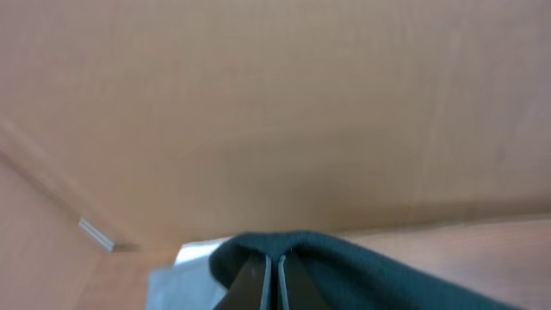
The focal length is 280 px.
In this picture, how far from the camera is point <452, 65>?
about 37.7cm
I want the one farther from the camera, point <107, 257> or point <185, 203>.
point <107, 257>
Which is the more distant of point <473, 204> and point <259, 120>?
point <473, 204>
